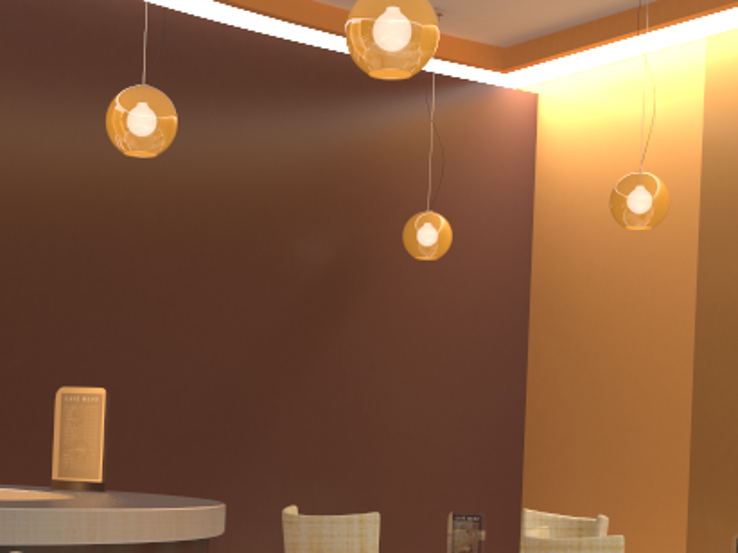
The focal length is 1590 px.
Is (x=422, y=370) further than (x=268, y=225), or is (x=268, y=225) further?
(x=422, y=370)

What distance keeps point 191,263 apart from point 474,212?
7.44 feet

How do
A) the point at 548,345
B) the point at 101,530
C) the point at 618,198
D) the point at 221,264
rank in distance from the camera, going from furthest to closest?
1. the point at 548,345
2. the point at 221,264
3. the point at 618,198
4. the point at 101,530

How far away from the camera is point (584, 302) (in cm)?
1043

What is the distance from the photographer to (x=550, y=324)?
35.1 feet

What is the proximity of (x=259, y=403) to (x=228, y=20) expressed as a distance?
2308mm

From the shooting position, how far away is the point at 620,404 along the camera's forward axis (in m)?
10.1

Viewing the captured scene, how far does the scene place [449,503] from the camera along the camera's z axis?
10381mm

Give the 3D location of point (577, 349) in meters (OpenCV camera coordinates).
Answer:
(1.35, 0.48, 10.44)

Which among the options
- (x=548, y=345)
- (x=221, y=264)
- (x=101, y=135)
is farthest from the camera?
(x=548, y=345)

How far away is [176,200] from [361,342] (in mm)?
1609

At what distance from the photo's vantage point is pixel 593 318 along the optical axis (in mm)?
10342

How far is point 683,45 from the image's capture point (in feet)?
32.7

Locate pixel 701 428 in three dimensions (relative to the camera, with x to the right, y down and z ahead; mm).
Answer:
(1953, 898, 9470)

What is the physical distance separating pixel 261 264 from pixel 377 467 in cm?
154

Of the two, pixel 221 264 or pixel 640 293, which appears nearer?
pixel 221 264

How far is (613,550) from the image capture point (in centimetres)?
628

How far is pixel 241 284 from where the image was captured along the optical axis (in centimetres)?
948

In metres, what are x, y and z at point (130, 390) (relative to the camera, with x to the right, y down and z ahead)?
(-1.34, 0.64, 8.85)

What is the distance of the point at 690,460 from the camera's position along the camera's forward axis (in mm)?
9516

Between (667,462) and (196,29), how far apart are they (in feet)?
12.5

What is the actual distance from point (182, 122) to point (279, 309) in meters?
1.27

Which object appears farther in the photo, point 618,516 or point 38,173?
point 618,516
